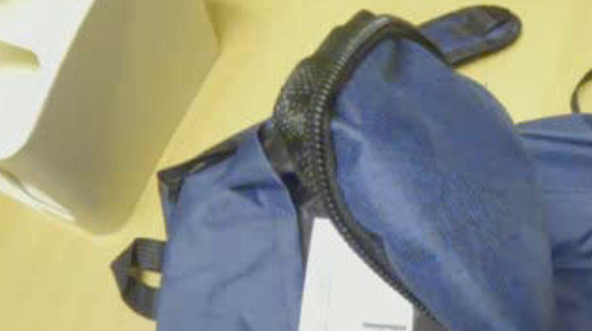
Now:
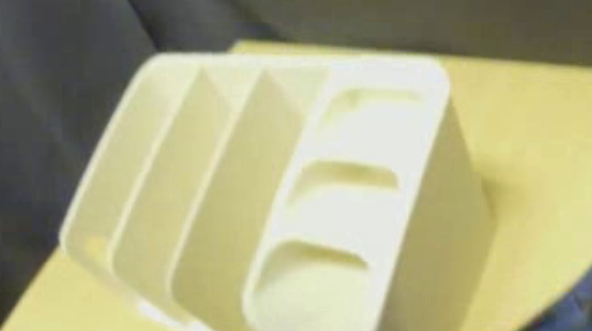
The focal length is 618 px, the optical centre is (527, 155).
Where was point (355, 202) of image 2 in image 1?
[53, 5]
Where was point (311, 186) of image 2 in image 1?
out of view
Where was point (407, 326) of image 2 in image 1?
[85, 139]
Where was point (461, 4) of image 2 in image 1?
out of view
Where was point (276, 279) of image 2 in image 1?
out of view
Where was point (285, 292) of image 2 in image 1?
out of view
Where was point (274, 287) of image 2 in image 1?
out of view
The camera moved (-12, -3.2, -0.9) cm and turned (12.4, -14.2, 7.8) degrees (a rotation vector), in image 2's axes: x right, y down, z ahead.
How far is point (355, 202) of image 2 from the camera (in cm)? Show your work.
In image 1: (53, 5)
Lens distortion: too large to triangulate
Estimated depth ≈ 41.1 cm
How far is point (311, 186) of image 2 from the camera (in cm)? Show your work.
In image 1: out of view, so can't triangulate
Estimated depth ≈ 40.9 cm
